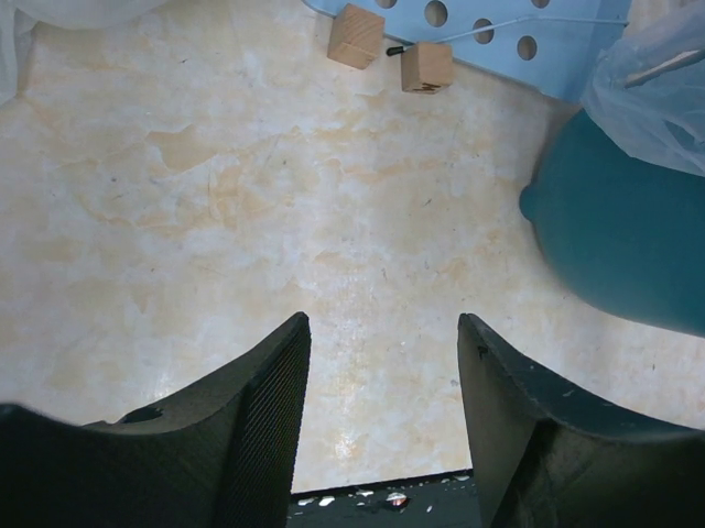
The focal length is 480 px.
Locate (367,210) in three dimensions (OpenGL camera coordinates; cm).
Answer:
(1.2, 4.2, -37.2)

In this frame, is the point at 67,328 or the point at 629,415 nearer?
the point at 629,415

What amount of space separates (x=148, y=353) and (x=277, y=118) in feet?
0.599

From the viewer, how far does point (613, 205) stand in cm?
30.6

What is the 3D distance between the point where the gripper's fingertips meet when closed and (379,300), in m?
0.229

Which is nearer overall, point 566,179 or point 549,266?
point 566,179

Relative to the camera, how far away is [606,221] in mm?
314

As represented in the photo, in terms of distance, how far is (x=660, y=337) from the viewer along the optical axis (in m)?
0.504

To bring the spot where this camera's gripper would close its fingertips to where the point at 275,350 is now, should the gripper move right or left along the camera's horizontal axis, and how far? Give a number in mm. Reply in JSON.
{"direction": "left", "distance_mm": 28}

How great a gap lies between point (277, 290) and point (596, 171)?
0.789ft

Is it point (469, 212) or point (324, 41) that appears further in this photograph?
point (469, 212)

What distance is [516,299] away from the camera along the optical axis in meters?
0.428

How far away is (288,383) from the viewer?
0.116 metres

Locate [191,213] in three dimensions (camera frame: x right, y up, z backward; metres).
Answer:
(-0.107, 0.033, -0.325)

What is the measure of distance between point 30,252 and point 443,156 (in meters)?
0.298

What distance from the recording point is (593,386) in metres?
0.468

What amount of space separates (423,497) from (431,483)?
13 millimetres

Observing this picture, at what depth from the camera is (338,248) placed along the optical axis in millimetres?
364

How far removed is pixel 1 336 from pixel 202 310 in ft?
0.364

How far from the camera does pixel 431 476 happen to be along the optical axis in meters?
0.401

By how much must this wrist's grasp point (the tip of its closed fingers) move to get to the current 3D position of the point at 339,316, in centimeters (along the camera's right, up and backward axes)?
(-1.9, -2.1, -21.7)

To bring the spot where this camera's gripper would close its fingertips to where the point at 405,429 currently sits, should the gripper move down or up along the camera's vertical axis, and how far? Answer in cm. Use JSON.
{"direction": "down", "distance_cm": 11.7}

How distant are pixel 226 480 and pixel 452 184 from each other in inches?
14.01

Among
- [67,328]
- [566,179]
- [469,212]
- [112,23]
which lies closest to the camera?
[112,23]

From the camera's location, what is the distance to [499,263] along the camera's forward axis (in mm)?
420

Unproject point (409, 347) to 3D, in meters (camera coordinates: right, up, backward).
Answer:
(0.047, -0.068, -0.389)

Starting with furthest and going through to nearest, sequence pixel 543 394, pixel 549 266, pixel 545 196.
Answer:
pixel 549 266, pixel 545 196, pixel 543 394
